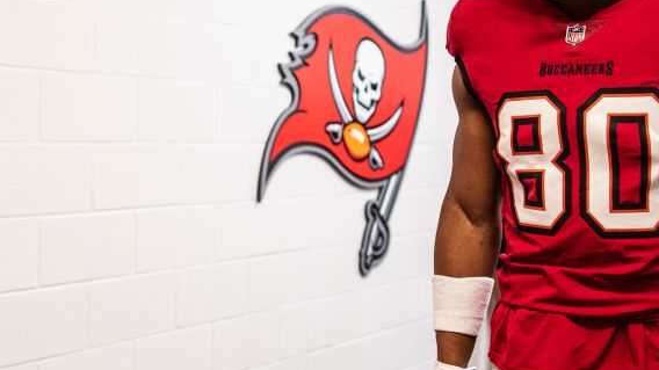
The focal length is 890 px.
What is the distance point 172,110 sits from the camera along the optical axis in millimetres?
2825

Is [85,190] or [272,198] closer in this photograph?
[85,190]

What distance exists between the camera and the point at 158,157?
2786 millimetres

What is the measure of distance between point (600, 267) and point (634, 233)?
0.08 m

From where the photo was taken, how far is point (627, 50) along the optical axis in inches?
55.8

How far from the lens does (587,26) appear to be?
1.48 m

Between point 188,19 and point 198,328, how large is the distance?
1.00m

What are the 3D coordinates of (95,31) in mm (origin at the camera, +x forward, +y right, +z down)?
(2585, -665, -438)

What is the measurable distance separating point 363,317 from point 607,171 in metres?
2.37

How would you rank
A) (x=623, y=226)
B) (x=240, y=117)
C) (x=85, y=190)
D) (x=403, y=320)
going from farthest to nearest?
(x=403, y=320), (x=240, y=117), (x=85, y=190), (x=623, y=226)

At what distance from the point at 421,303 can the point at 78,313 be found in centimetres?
190

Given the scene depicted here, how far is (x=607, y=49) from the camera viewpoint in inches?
56.5

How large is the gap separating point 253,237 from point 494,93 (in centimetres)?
170

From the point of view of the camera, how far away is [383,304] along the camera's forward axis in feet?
12.6

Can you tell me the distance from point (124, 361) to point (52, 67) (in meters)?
0.88

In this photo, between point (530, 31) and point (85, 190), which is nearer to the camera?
point (530, 31)

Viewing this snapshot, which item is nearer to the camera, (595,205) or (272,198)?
(595,205)

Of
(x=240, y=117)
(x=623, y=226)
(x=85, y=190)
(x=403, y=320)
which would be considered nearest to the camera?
(x=623, y=226)

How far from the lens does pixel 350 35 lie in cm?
362

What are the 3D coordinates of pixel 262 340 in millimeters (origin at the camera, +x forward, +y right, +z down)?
(3184, -233, 549)

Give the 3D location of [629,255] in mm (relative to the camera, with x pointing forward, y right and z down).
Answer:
(1419, 485, 114)

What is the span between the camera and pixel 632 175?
4.64 ft

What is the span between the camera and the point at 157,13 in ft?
9.07
